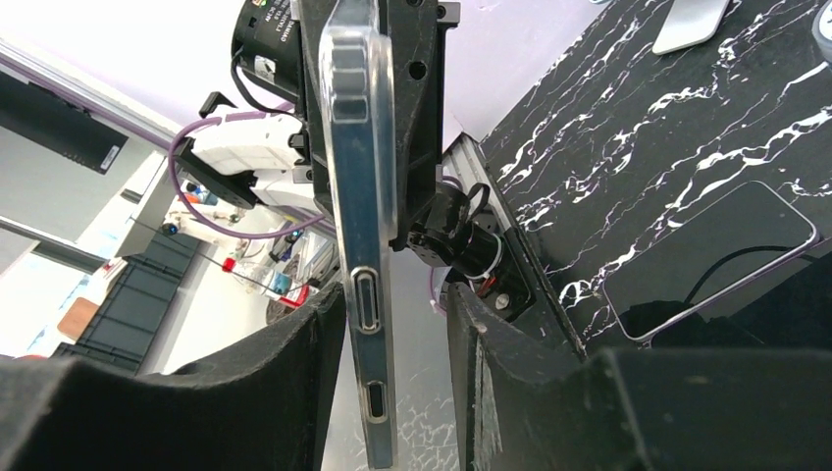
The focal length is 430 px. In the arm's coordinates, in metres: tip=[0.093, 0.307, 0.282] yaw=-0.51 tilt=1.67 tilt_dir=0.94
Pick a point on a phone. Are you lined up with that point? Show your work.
Phone: pixel (361, 216)
Where the gripper would land if lowered vertically: (729, 468)
Offset right in the image ≈ 0.041 m, ignoring height (the point only appears left of the landing spot because of the viewpoint)
Offset up in the image ≈ -0.032 m, ignoring height (the point only appears above the landing spot because of the viewpoint)
Image right, in the arm's axes = (cos(yaw), sin(yaw)) = (cos(-0.51), sin(-0.51)) = (0.873, -0.488)
Image up, in the arm's axes = (-sin(yaw), cos(yaw)) = (0.488, 0.873)
Move = offset right × image right + offset up × image up = 0.041 × (0.873, -0.488) + (-0.032) × (0.488, 0.873) = (0.020, -0.048) m
Goal = tip + move = (0.093, 0.307) + (0.020, -0.048) = (0.113, 0.259) m
Length of the move = √(0.020² + (-0.048)²) = 0.052 m
Lined up (within 0.02 m)? 0.052 ≥ 0.02, so no
